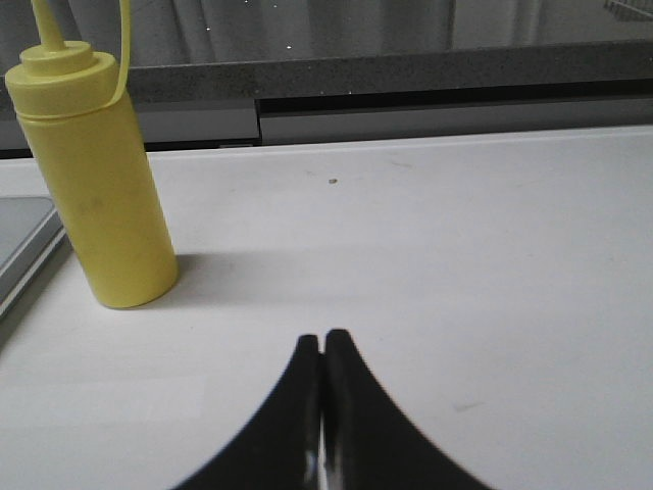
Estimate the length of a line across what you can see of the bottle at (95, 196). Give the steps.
Actual span ≈ 17.3 cm
Endpoints: (66, 40), (117, 307)
Span in the image = √((117 − 66)² + (307 − 40)²) = 272 px
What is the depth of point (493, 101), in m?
0.563
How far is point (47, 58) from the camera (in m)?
0.264
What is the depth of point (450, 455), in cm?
25.3
